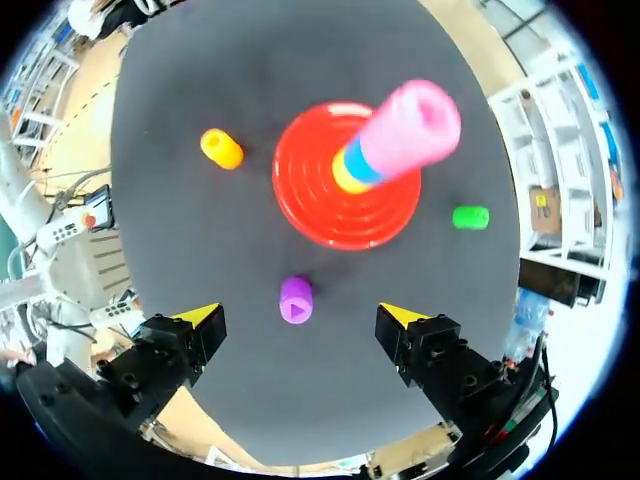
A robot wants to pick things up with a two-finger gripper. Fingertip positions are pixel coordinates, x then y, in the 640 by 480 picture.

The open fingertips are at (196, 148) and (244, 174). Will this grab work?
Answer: Yes

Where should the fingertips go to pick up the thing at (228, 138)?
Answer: [[211, 170], [240, 134]]

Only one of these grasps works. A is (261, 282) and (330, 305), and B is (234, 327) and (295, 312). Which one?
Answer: A

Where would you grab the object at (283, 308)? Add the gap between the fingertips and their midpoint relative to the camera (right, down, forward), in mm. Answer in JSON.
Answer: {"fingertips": [[271, 294], [321, 298]], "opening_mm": 53, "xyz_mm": [-12, 66, 216]}

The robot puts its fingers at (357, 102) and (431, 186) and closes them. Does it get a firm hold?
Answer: Yes

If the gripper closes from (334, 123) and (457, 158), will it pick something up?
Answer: Yes

